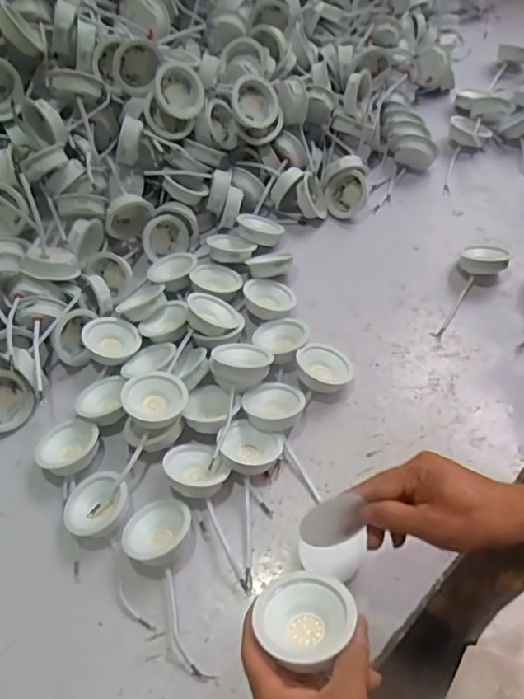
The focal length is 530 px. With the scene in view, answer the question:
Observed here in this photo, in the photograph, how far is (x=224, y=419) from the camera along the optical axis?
0.599 m

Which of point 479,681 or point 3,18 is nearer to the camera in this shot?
point 479,681

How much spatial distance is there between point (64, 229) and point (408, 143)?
528 mm

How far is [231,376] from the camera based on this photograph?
60.3cm

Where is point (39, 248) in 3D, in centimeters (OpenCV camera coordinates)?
(-28.7, -13.0, 68.7)

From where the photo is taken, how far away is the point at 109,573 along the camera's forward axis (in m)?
0.550

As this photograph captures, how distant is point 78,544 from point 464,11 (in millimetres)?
1215

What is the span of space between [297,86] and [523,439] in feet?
1.838

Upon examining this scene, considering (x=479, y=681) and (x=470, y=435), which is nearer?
(x=479, y=681)

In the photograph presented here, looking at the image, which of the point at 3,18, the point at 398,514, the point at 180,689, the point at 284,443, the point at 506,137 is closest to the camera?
the point at 398,514

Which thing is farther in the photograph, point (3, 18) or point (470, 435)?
point (3, 18)

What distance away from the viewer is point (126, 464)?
621mm

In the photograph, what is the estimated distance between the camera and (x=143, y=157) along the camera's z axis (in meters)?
0.783

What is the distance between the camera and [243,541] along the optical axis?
55.7 cm

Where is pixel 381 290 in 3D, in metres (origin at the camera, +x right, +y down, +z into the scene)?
(0.163, -0.081, 0.731)

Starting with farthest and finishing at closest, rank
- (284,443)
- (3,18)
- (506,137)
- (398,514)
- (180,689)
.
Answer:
1. (506,137)
2. (3,18)
3. (284,443)
4. (180,689)
5. (398,514)

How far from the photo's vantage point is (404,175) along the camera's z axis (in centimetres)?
85.7

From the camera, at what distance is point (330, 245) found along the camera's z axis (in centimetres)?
77.6

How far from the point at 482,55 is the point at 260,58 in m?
0.474

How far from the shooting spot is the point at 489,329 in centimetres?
68.5

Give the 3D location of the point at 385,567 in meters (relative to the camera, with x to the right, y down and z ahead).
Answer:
(0.123, 0.218, 0.533)

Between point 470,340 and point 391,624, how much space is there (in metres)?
0.351

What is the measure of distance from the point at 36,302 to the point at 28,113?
258mm
